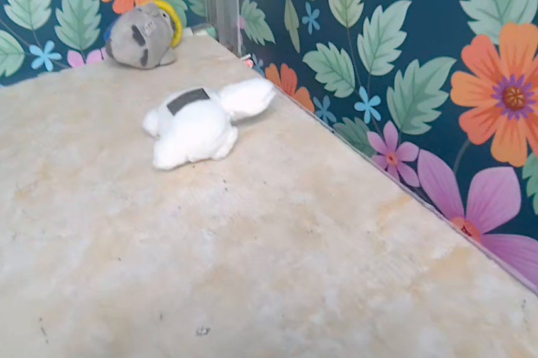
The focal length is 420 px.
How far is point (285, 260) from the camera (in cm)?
26.5
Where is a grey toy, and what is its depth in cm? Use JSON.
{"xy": [146, 33], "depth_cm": 44.4}
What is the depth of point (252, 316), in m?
0.237
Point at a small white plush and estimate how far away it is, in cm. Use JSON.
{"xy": [192, 127], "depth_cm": 32.7}
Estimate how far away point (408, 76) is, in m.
0.348
